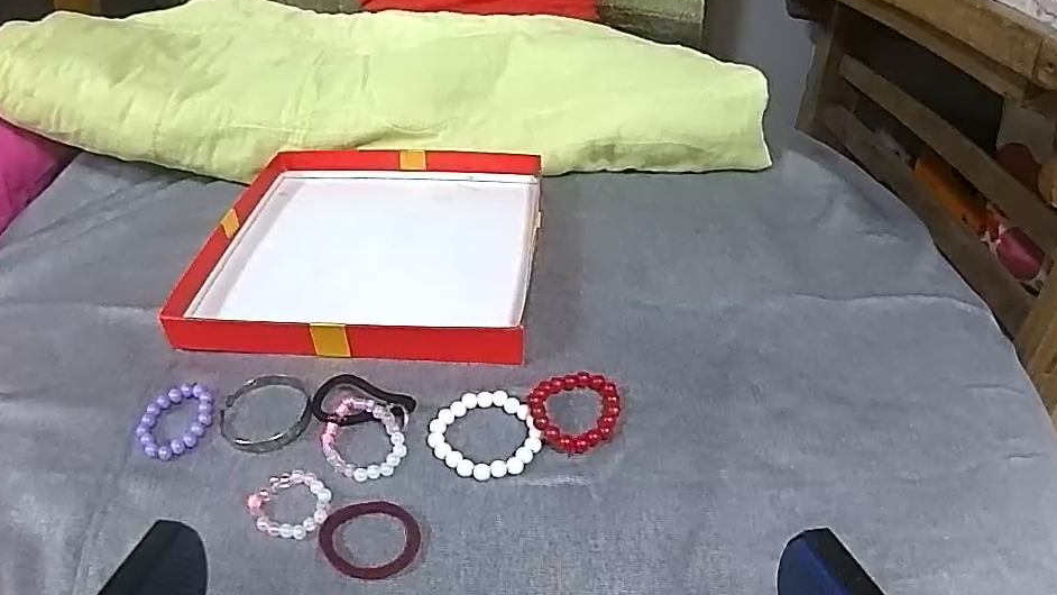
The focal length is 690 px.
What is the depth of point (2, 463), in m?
0.384
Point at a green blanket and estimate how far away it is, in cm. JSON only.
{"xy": [210, 84], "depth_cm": 65.9}
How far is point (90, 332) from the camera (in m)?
0.493
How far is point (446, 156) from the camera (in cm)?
64.8
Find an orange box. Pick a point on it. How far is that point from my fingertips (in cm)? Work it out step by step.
Where the fingertips would meet: at (493, 516), depth ≈ 12.9 cm
Orange box: at (341, 252), depth ≈ 56.1 cm
Forward = object depth − fingertip depth = 56.1 − 12.9 = 43.2 cm
Right of the fingertips ≈ -12.2 cm
Down from the fingertips ≈ -9.8 cm
Total distance = √(forward² + right² + down²) = √(43.2² + (-12.2)² + (-9.8)²) = 45.9 cm
